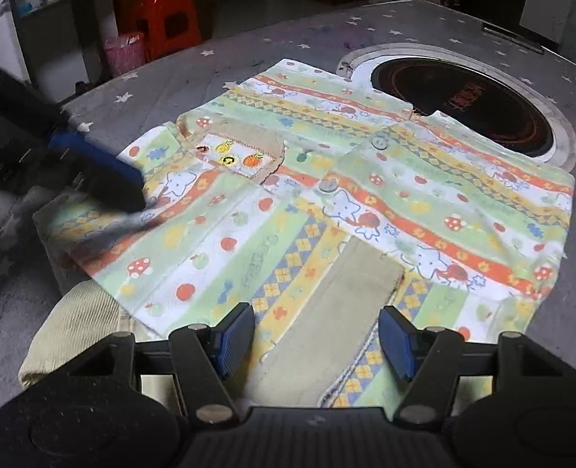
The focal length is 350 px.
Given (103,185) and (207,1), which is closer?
(103,185)

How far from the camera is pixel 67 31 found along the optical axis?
1365 mm

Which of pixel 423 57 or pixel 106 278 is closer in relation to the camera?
pixel 106 278

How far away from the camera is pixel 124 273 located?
16.4 centimetres

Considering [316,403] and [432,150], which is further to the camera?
[432,150]

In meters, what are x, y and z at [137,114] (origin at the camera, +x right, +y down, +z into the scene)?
(-0.154, -0.119, 0.313)

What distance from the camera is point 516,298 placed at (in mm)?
160

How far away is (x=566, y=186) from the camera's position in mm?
223

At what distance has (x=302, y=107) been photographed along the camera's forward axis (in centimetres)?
30.3

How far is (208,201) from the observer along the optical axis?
196 mm

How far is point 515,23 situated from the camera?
315.0cm

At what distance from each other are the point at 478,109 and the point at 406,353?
0.349 metres

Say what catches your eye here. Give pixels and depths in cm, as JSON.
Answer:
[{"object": "round dark cooktop", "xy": [461, 102], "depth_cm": 34.8}, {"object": "red stool", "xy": [167, 22], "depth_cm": 161.3}, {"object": "beige cuff strip", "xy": [339, 316], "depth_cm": 16.4}]

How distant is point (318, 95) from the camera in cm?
32.2

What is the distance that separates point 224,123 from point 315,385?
217 mm

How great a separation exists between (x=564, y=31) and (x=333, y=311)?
191.76 inches

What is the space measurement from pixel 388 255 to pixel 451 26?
66.6 centimetres

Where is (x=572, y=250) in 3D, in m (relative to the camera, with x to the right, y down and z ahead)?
(0.217, 0.014, 0.200)
